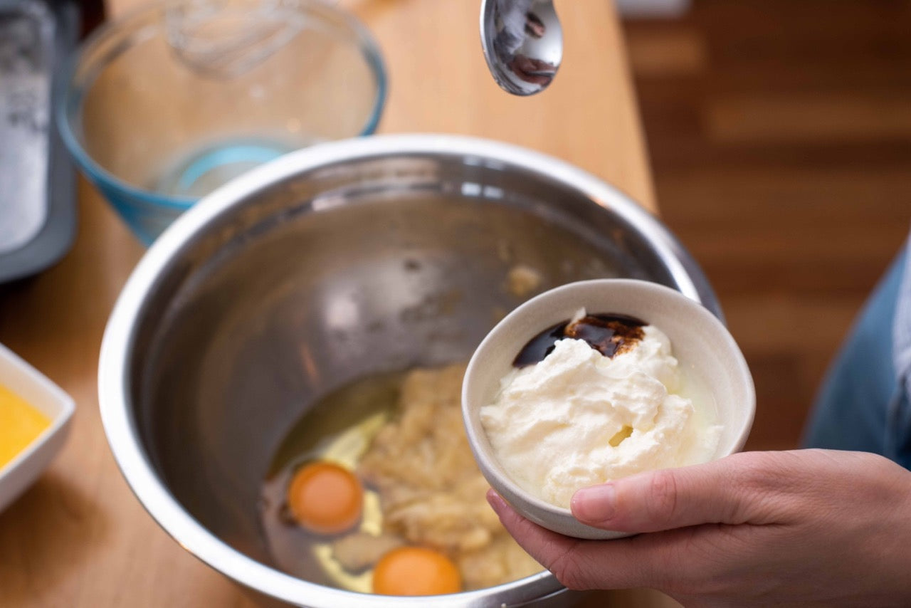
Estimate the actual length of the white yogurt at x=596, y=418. Around 84 mm, longest side.
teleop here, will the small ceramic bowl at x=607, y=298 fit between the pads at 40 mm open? No
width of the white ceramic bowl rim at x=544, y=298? Best guess: 105 mm.
